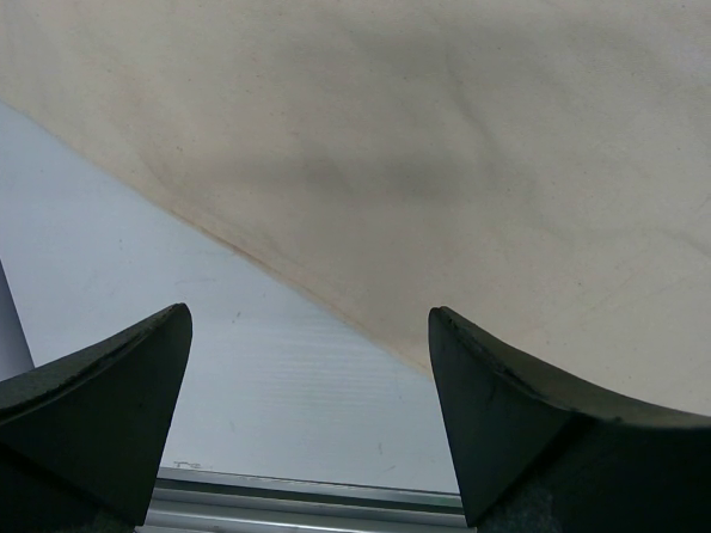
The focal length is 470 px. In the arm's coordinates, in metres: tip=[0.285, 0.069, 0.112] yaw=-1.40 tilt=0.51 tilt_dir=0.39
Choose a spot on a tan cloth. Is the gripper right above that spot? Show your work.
Tan cloth: at (478, 141)
Going straight down, the gripper lands at: (341, 222)
Error right in the picture: about 0.062 m
Error up in the picture: about 0.042 m
Picture right, in the arm's axes = (cos(yaw), sin(yaw)) = (cos(-1.40), sin(-1.40)) = (0.170, -0.985)
Picture up, in the arm's axes = (-sin(yaw), cos(yaw)) = (0.985, 0.170)
Move = error right * picture right + error up * picture up = 0.062 * (0.170, -0.985) + 0.042 * (0.985, 0.170) = (0.052, -0.054) m
New position = tip + move = (0.285, 0.069) + (0.052, -0.054) = (0.337, 0.015) m
Length of the move = sqrt(0.052^2 + (-0.054)^2) = 0.075 m
Lined up (within 0.02 m)? 0.075 >= 0.02, so no
